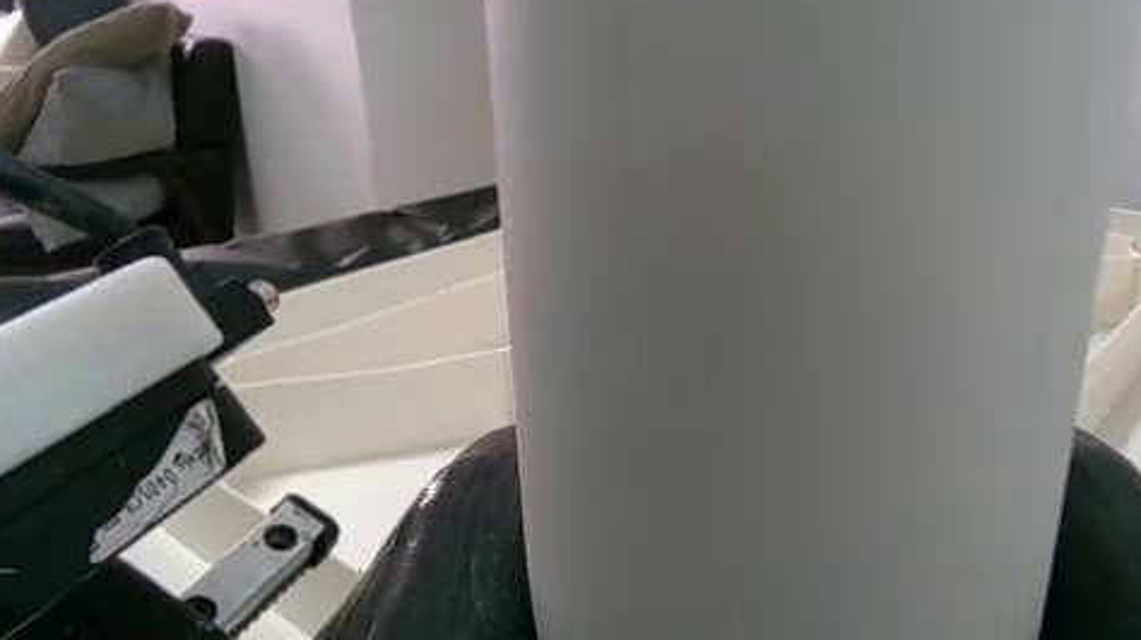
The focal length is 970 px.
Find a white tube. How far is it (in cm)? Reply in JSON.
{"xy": [814, 34], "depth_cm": 5.1}
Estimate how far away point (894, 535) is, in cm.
5.5
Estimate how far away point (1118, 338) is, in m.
0.388
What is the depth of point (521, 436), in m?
0.064
